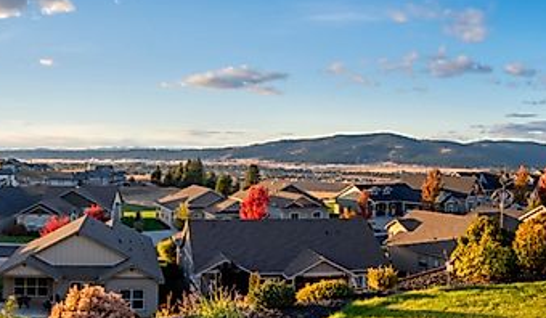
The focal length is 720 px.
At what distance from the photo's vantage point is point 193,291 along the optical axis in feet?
107

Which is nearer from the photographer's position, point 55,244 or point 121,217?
point 55,244

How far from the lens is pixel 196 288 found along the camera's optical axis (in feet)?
113

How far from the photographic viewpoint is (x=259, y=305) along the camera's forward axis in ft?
61.2

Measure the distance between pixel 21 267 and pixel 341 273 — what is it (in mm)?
15306

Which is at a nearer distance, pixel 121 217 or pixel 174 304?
pixel 174 304

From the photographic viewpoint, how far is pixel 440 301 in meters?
18.6

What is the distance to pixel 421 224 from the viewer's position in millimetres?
50123

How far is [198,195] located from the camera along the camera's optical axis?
7676 cm

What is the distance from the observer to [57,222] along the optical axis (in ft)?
176

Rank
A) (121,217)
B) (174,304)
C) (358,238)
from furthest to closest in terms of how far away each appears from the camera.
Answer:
(121,217) > (358,238) > (174,304)

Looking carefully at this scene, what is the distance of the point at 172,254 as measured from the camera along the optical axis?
1736 inches

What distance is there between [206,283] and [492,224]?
591 inches

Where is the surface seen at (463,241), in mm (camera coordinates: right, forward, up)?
(6561, 27691, -3046)

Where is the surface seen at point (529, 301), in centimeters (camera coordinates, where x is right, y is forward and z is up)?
(572, 1808, -334)

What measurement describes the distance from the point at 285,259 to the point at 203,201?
38017 mm

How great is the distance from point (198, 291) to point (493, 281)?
49.9 ft

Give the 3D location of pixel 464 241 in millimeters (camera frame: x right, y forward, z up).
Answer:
(6536, 27367, -3010)

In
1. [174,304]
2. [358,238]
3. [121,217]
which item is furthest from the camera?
[121,217]

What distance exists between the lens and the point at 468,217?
49.1 metres

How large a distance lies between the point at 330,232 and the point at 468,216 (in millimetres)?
15399

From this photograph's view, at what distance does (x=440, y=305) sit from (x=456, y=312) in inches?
35.1
